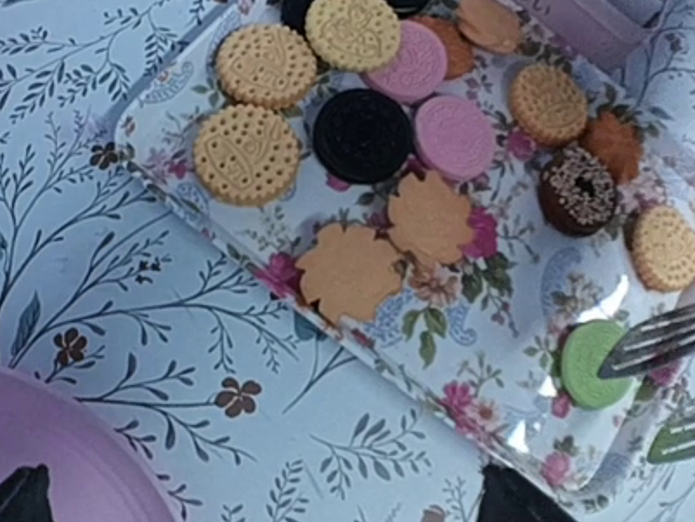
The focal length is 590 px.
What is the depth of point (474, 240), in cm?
26.9
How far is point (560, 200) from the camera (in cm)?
26.2
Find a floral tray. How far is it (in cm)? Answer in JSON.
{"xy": [470, 333], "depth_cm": 25.6}
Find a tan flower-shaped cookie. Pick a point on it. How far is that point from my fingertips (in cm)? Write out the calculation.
Where the fingertips would meet: pixel (266, 504), depth: about 9.4 cm
Tan flower-shaped cookie: pixel (350, 273), depth: about 24.7 cm
Forward = object depth - fingertip depth = 24.7 - 9.4 = 15.3 cm
Right of the fingertips: about 3.6 cm
Down from the fingertips: about -2.3 cm
Straight-line distance = sqrt(forward^2 + right^2 + down^2) = sqrt(15.3^2 + 3.6^2 + (-2.3)^2) = 15.9 cm
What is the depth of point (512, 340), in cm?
25.6
